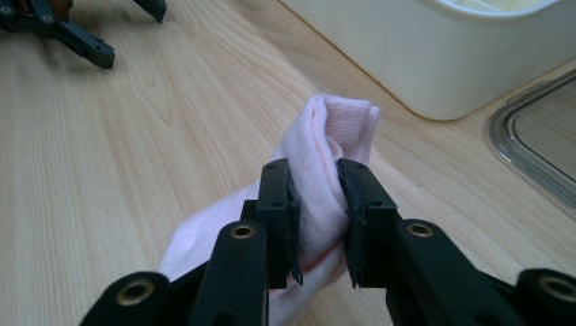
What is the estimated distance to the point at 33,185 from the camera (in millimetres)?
188

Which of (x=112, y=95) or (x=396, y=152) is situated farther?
(x=112, y=95)

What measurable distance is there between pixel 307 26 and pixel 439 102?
15.0 centimetres

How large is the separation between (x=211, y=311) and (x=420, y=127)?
0.186m

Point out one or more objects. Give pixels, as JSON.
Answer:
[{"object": "pink cloth", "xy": [340, 125]}]

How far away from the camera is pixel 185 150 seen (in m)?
0.197

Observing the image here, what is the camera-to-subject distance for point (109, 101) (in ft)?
0.763

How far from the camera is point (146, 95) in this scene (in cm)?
23.3

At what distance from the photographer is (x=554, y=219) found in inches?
6.02

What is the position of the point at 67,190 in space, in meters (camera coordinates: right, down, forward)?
(-0.139, 0.018, 0.184)

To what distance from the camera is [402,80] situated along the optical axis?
0.194 meters

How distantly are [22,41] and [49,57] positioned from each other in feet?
0.176

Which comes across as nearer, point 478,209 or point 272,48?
point 478,209

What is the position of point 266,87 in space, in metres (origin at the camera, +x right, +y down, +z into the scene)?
(-0.016, -0.058, 0.228)

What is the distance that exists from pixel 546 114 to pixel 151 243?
256mm

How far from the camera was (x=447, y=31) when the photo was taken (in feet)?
0.484

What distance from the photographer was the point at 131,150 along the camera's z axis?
0.201 m

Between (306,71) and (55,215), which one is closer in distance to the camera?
(55,215)
